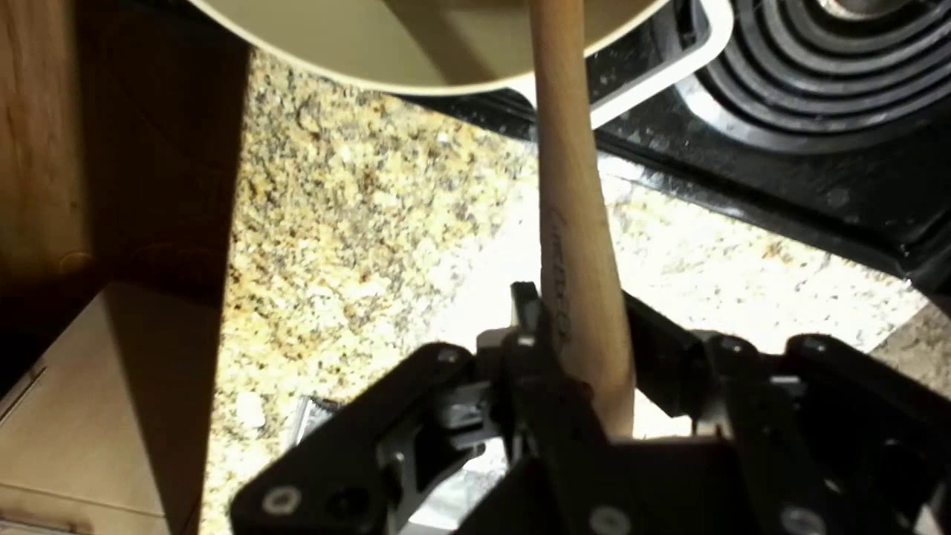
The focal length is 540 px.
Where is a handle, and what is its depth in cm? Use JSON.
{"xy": [572, 200], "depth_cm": 14.8}
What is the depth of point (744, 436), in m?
0.087
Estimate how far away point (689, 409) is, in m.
0.128
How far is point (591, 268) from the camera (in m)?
0.143
